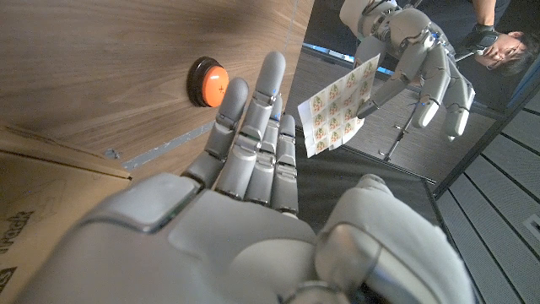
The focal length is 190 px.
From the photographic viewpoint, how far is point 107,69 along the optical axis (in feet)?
0.724

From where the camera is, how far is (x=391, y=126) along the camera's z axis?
7.396 feet

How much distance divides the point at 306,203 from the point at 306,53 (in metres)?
1.851

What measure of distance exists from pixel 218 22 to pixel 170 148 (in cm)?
23.7

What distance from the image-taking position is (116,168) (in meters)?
0.207

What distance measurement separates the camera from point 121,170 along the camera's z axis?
21.2 cm

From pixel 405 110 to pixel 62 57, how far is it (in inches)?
104.11

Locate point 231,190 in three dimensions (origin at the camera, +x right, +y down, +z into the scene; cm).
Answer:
(-2.1, 1.5, 9.4)

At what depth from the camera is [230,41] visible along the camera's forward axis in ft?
1.324

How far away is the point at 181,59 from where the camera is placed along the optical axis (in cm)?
30.9

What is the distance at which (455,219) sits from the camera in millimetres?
1829

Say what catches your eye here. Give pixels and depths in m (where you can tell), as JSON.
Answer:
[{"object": "sheet", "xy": [339, 106]}, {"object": "person", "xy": [501, 40]}, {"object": "button", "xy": [207, 82], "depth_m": 0.340}, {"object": "box", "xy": [42, 210]}]

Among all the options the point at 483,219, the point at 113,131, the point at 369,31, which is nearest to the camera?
the point at 113,131

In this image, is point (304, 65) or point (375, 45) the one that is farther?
point (304, 65)

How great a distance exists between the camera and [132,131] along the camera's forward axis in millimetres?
278

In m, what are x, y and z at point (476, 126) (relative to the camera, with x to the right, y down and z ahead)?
(2.128, -0.314, 1.965)

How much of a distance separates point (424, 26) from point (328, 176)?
0.749 meters

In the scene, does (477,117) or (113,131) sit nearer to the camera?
(113,131)
